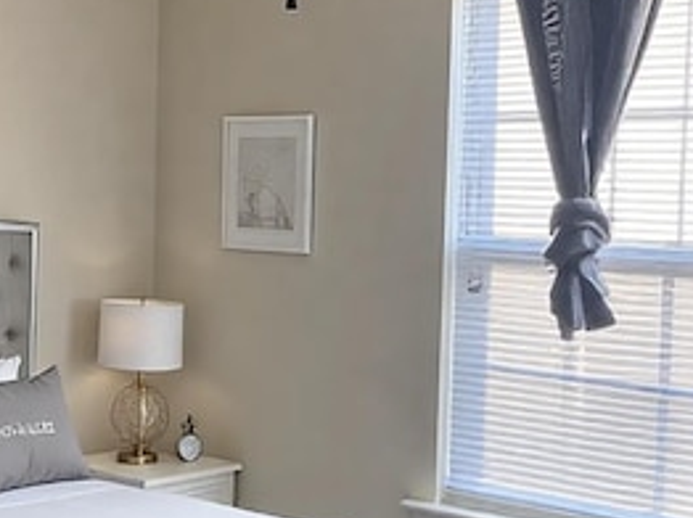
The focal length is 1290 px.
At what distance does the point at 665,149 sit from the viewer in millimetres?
3539

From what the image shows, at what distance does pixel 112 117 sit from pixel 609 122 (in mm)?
1874

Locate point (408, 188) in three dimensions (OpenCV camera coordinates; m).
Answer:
(0.19, -0.21, 3.99)

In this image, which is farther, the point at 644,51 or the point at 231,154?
the point at 231,154

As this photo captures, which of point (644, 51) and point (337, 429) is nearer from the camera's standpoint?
point (644, 51)

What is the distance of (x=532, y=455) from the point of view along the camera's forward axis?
3.79m

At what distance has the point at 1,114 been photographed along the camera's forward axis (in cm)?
422

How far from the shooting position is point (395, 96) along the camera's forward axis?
4020mm

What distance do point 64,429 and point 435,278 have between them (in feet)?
3.92

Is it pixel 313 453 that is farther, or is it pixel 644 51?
pixel 313 453

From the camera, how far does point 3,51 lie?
13.9 ft

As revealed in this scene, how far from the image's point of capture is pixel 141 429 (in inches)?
176

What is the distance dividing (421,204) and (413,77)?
39cm

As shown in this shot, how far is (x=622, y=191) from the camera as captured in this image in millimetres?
3611

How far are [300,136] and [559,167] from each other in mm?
1002

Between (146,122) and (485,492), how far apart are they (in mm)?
1842

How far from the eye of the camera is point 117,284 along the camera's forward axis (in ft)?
15.1

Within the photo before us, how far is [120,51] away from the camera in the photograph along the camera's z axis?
4.58 meters

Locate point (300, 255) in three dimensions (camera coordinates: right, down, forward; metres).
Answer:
(-0.15, -0.01, 4.25)

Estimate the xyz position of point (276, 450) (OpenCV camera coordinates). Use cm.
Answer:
(-24, 65, 434)

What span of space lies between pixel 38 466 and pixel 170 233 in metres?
1.26
